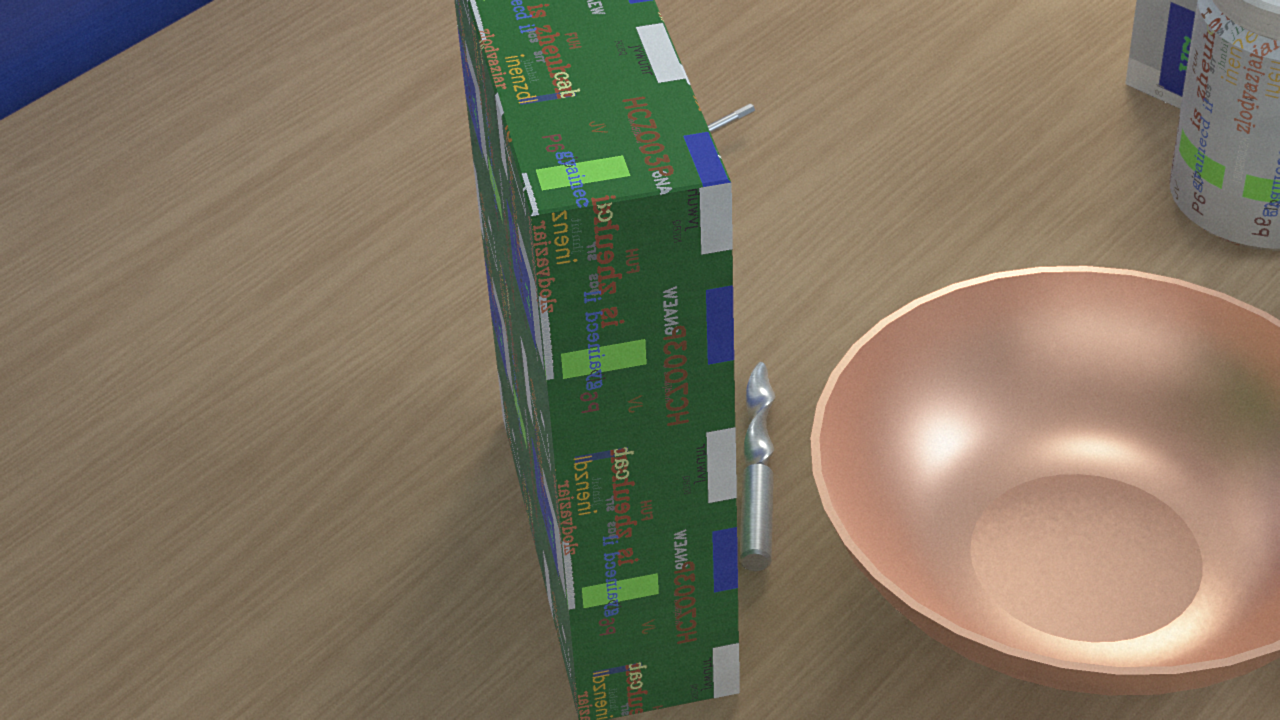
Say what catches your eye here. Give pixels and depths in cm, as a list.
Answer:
- bowl (1067,476): 78.2 cm

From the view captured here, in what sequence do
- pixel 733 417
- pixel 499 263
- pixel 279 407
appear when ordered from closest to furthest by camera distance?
pixel 733 417 → pixel 499 263 → pixel 279 407

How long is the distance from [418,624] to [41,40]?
41.9 centimetres

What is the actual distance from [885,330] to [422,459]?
0.598 feet

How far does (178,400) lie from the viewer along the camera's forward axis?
0.839 m

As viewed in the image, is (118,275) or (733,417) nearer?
(733,417)

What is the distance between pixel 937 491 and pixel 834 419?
55 mm

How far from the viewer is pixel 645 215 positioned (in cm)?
57.5

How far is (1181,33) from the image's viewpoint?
93.3 centimetres

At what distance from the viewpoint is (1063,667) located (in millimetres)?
649

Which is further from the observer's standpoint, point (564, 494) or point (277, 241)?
point (277, 241)

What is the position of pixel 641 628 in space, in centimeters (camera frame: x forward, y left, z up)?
(68.5, 0.0, -8.6)

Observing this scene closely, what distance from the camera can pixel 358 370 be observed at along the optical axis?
2.782 feet

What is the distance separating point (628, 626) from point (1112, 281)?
23.7 cm

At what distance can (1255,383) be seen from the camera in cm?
77.0

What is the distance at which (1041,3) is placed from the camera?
1025mm

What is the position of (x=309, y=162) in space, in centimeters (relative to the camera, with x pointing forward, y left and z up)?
(95.4, 14.8, 8.9)

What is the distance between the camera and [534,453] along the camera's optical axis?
0.698 metres
